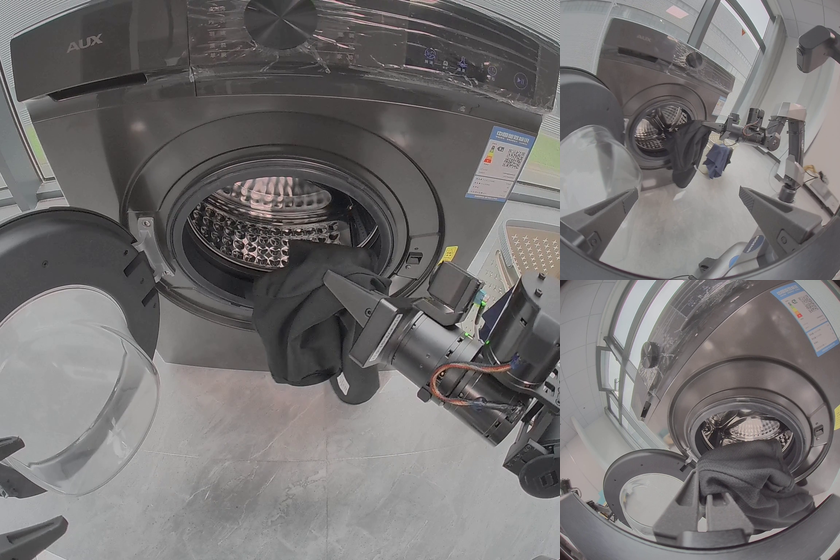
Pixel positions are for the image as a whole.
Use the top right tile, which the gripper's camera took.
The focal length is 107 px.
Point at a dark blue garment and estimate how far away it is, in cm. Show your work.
Location: (718, 158)
Edge pixels: (707, 174), (726, 146)
Span in the image = sqrt((726 - 707)^2 + (174 - 146)^2) = 34 px
True span: about 28.5 cm
Depth = focal length * true span / span in the image = 107 * 28.5 / 34 = 89.7 cm
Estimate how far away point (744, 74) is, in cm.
167.2
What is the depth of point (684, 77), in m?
0.360
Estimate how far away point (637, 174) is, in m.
0.278
